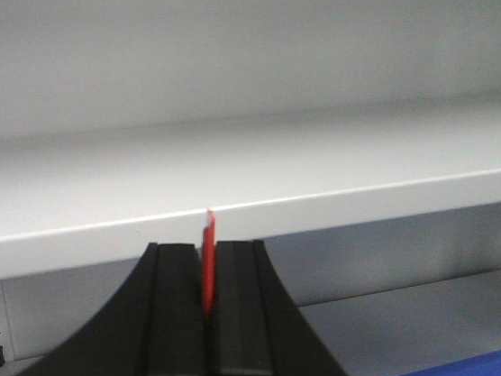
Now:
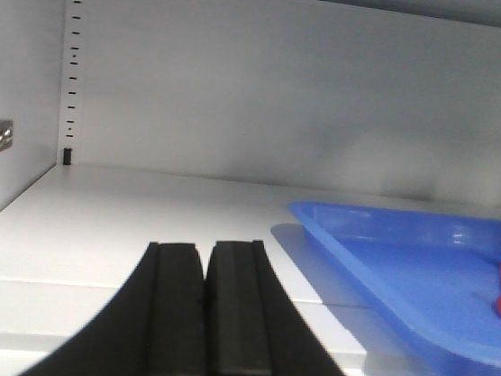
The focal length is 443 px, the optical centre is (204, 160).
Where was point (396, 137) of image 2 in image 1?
[343, 237]
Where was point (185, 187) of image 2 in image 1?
hidden
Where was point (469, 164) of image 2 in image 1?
[419, 242]
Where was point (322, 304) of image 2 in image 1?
out of view
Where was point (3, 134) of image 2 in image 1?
out of view
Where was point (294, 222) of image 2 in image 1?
out of view
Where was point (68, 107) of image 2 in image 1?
out of view
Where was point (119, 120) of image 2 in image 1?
[49, 301]
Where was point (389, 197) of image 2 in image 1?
[348, 298]
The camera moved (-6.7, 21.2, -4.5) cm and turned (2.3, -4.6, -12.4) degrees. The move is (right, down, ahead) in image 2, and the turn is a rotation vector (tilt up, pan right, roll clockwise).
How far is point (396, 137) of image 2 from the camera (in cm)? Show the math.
In image 1: (343, 237)
Lens distortion: small
Corrected for the turn = (343, 237) rotated by (-2.3, 4.6, 12.4) degrees = (362, 291)
Shift in y = 291 - 137 = 154 px
Pixels from centre = 291 - 160 = 131 px
Depth = (focal length × move down - pixels from centre × move ahead) / shift = (443 × 21.2 - 131 × (-4.5)) / 154 = (9391.6 - (-589.5)) / 154 = 9981.1 / 154 = 64.8 cm
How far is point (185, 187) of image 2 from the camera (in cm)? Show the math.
In image 1: hidden, so can't triangulate
Estimated depth ≈ 56.3 cm
